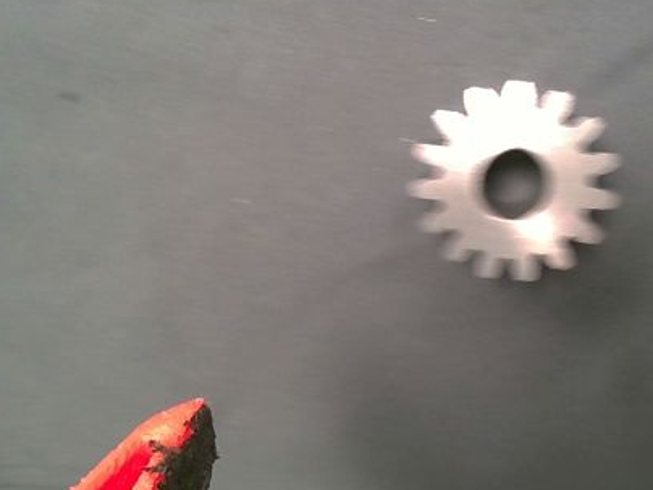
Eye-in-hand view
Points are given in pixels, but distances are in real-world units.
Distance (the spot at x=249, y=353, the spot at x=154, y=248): 0.04 meters.
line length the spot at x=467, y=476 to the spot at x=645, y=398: 0.05 meters.
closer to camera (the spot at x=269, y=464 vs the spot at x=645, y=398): The spot at x=645, y=398.
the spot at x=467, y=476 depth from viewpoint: 0.17 meters.
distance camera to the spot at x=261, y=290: 0.17 meters.
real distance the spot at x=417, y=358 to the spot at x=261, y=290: 0.05 meters.
